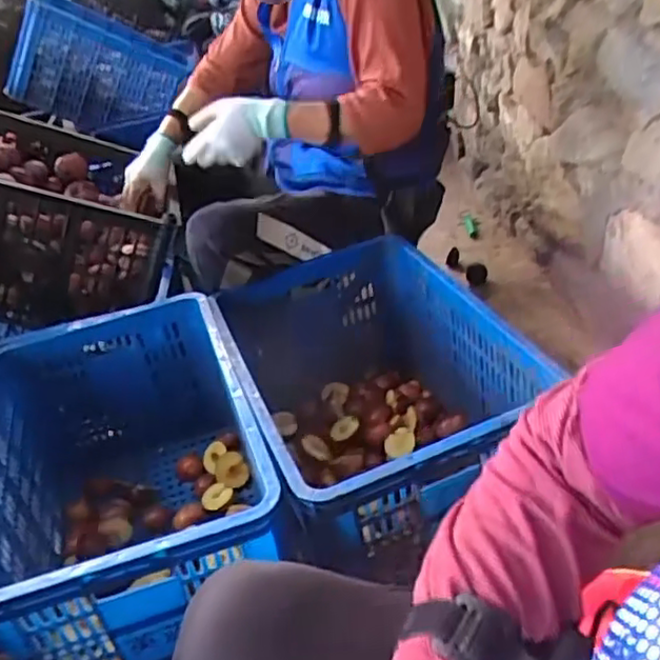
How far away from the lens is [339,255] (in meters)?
1.252

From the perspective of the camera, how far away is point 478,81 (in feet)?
5.518

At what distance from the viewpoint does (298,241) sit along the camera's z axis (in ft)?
3.984

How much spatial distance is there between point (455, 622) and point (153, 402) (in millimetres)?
1021

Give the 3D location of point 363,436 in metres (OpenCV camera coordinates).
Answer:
(0.059, 0.188, 1.192)

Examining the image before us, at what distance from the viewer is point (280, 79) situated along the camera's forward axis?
48.67 inches

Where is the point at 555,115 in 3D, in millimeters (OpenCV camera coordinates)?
(449, -428, 1348)

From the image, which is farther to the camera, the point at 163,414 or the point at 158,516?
the point at 163,414

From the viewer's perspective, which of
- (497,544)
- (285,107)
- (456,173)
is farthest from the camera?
(456,173)

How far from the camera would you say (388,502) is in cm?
81.8

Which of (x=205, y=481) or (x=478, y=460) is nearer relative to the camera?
(x=478, y=460)

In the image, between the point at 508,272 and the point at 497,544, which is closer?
the point at 497,544

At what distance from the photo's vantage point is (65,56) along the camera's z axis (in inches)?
80.60

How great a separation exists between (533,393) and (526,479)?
1.815ft

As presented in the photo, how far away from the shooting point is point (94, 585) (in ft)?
2.408

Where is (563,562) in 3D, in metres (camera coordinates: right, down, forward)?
(0.127, 0.127, 0.368)

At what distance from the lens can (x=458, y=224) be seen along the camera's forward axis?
6.216 feet

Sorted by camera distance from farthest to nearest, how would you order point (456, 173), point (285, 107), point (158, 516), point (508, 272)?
point (456, 173) → point (508, 272) → point (158, 516) → point (285, 107)

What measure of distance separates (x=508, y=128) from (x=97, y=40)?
4.109ft

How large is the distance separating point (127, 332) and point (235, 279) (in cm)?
21.2

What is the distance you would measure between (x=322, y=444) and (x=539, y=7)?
0.925 meters

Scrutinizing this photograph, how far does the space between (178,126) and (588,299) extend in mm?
916

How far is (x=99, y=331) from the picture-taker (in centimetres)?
117.1
